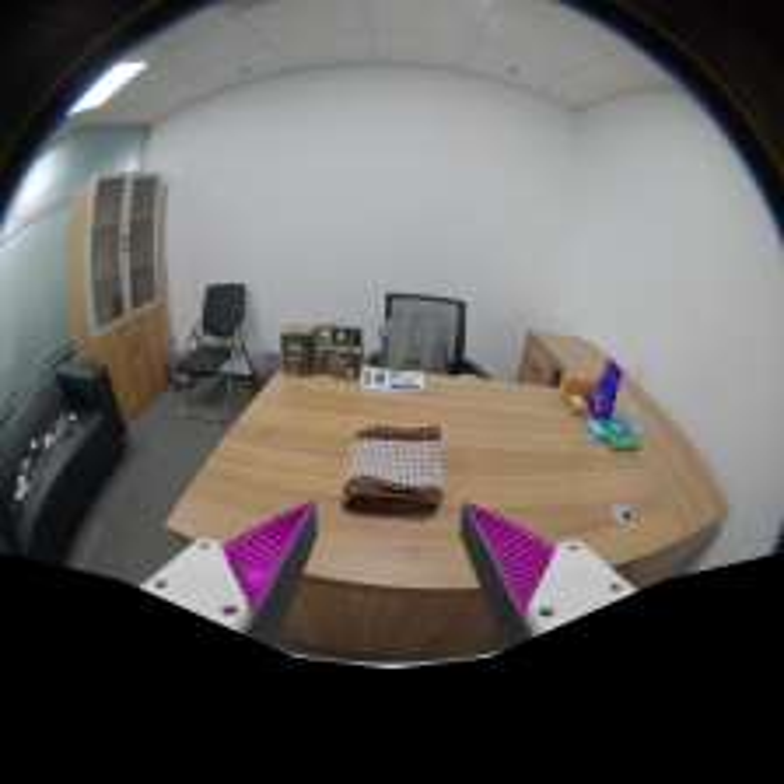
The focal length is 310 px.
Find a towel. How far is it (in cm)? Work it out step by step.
Pixel: (390, 470)
Edge pixels: (352, 468), (440, 473)
Size in pixels = √((440 - 352)² + (473 - 468)²) = 88 px
Actual size ≈ 16.4 cm
Depth = focal length × actual size / size in pixels = 310 × 16.4 / 88 = 57.8 cm
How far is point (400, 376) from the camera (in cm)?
98.9
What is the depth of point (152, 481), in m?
1.262
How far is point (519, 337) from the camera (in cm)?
204.9
